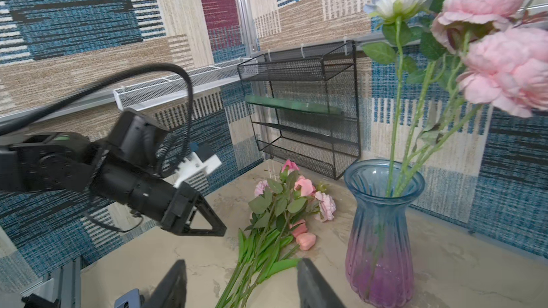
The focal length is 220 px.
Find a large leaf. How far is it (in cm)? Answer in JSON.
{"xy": [380, 51], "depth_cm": 35.1}
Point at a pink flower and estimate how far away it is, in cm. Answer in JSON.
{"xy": [504, 85], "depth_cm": 20.9}
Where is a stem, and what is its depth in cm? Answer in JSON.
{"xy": [398, 24], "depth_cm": 34.4}
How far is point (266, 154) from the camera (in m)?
0.976
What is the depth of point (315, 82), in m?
0.670
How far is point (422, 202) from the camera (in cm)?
56.2
